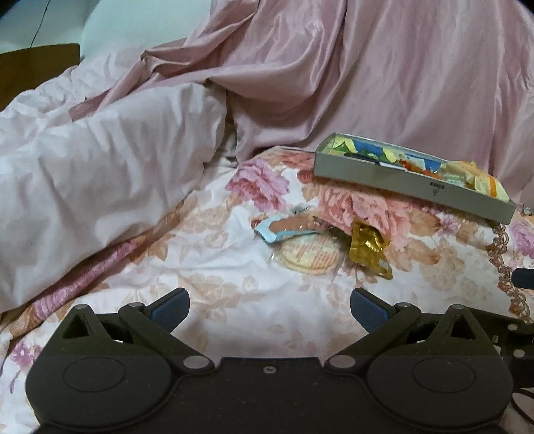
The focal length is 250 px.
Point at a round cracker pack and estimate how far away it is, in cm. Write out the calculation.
Location: (309, 255)
Edges: (275, 260), (340, 250)
Apparent size = √((340 − 275)² + (260 − 250)²) = 66 px
Real size ≈ 7.7 cm
Depth = focal length × real size / apparent size = 250 × 7.7 / 66 = 29.2 cm
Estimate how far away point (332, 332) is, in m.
0.204
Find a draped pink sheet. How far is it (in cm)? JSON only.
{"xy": [367, 67], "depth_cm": 51.8}
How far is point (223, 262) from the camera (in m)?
0.273
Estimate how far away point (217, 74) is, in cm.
34.4
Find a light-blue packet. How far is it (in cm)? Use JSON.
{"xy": [287, 229], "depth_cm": 29.6}
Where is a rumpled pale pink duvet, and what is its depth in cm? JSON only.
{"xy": [100, 167], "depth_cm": 20.3}
